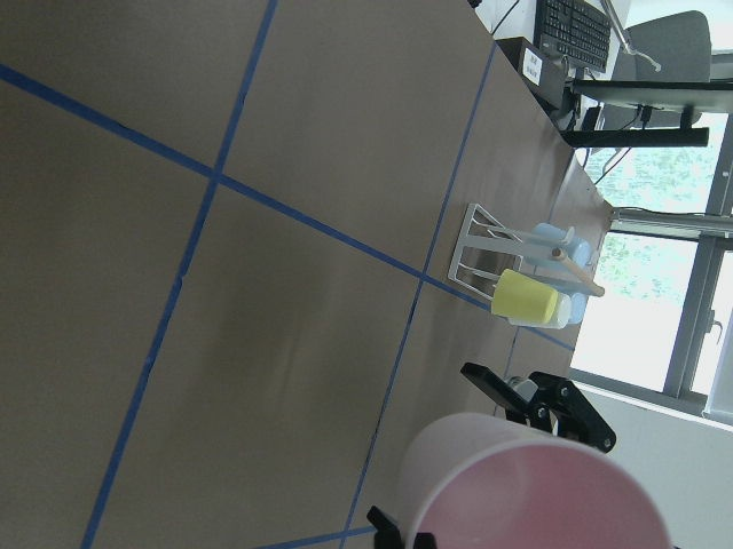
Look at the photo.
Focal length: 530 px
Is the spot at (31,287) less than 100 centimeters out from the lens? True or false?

true

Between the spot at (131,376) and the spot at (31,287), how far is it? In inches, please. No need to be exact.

5 inches

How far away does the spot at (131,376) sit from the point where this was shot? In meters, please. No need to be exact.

0.48 meters

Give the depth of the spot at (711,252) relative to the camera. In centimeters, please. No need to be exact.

252 centimeters

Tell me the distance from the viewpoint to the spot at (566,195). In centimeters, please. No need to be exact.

119 centimeters

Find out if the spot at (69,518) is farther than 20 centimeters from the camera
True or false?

true

